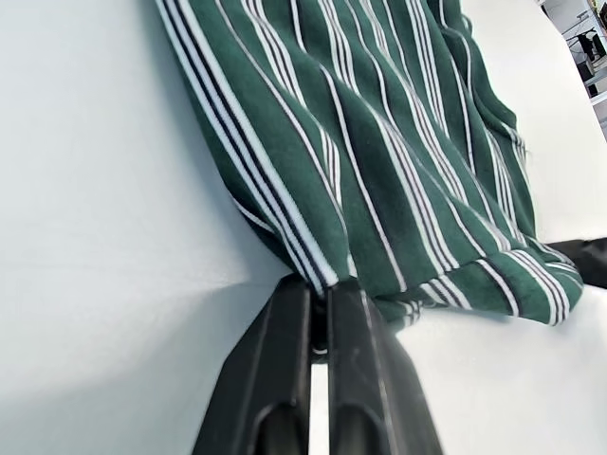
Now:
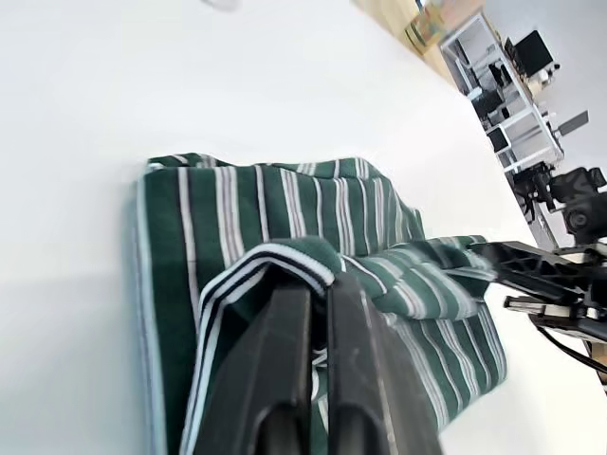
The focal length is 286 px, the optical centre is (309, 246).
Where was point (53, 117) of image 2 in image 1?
out of view
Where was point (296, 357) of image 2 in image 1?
on the gripper
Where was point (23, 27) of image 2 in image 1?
out of view
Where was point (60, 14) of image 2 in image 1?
out of view
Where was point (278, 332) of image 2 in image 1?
on the gripper
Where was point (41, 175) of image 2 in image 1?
out of view
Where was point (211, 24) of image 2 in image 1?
out of view
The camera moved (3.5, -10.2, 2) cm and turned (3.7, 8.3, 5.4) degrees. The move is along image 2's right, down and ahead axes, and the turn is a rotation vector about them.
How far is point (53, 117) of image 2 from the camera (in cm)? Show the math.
In image 1: out of view, so can't triangulate
Depth by eye ≈ 11.5 cm
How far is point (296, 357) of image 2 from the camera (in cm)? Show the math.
In image 1: it moves with the camera, so can't triangulate
Depth by eye ≈ 6.0 cm
